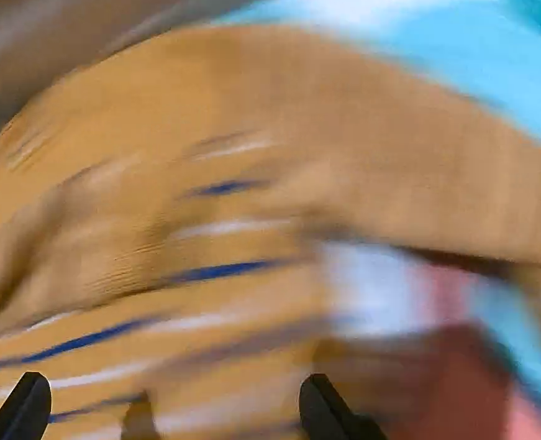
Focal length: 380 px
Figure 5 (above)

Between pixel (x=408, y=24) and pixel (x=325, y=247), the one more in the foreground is pixel (x=325, y=247).
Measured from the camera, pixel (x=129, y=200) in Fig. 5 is 0.179 m away.
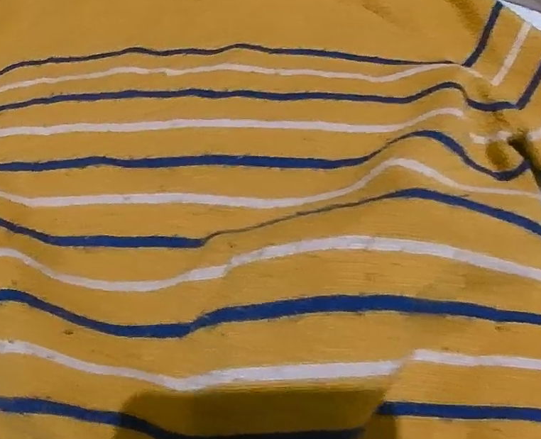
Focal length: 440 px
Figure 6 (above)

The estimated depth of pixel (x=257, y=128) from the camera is 0.201 m.
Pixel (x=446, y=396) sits 0.141 m from the camera.
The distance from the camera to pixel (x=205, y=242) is 0.169 m.
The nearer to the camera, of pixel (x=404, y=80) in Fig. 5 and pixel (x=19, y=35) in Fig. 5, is pixel (x=404, y=80) in Fig. 5.
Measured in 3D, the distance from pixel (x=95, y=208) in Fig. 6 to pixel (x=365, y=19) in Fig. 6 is 0.196 m.
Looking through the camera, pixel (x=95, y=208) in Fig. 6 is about 0.181 m away.
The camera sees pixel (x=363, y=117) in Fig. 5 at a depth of 0.152 m.
